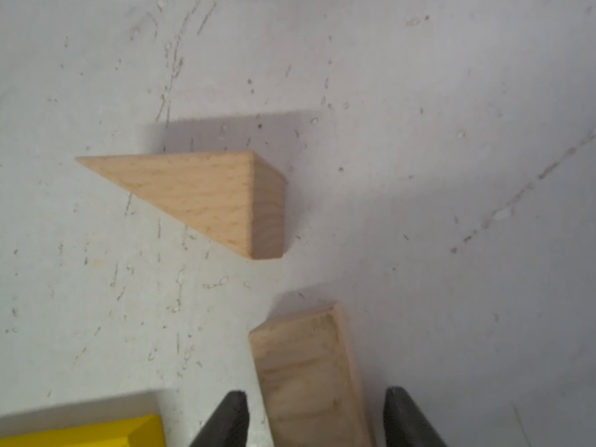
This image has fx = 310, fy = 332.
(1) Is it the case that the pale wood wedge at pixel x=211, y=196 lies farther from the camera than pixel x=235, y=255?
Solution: No.
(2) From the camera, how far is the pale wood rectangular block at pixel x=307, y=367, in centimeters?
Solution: 8 cm.
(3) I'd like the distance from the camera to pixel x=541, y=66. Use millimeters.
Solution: 93 mm.
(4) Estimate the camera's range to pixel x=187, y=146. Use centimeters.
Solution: 12 cm.
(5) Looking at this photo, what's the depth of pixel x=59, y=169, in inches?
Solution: 5 in.
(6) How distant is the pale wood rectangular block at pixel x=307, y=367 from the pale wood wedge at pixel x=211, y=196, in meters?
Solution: 0.05 m.
